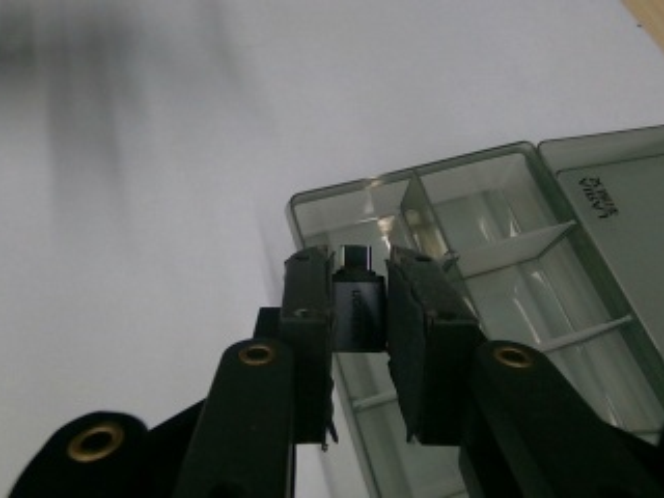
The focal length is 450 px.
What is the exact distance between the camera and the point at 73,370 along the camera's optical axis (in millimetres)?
216

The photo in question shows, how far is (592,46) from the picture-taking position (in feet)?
1.064

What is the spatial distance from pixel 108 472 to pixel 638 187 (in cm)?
30.2

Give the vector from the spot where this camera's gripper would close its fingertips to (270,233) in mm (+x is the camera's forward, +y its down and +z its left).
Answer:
(140, -15, 38)

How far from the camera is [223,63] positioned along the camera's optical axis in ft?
0.994

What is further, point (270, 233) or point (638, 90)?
point (638, 90)

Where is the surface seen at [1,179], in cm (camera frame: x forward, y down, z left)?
(25.8, -4.2, 19.7)

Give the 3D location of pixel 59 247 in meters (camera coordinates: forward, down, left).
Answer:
(0.242, -0.001, 0.151)

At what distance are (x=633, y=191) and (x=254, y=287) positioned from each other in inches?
8.78

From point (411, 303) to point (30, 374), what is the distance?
22.1 cm

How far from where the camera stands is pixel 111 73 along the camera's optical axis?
11.62 inches

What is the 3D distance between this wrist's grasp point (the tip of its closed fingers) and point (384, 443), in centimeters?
13.0

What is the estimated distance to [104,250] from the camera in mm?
243

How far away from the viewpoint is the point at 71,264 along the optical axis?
0.239 meters

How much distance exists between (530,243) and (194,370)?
176 millimetres

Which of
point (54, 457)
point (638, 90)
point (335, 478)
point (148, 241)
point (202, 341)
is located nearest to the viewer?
point (54, 457)

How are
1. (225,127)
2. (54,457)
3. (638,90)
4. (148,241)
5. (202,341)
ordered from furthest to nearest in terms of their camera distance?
1. (638,90)
2. (225,127)
3. (148,241)
4. (202,341)
5. (54,457)

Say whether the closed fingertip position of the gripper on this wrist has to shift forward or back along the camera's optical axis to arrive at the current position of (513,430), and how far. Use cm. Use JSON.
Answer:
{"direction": "back", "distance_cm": 6.1}

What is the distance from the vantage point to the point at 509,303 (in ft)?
0.790

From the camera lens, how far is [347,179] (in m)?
0.270

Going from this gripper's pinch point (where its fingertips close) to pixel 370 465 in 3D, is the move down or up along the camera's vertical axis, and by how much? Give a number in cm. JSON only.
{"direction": "down", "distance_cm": 8.1}

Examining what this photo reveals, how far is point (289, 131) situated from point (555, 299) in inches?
7.11

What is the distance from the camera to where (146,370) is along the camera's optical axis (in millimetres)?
218

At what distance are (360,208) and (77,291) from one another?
0.512 feet

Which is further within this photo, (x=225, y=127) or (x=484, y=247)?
(x=225, y=127)

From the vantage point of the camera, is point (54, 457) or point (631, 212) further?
point (631, 212)

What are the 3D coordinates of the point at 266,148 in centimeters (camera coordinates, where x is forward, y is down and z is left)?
(27.6, -6.2, 4.0)
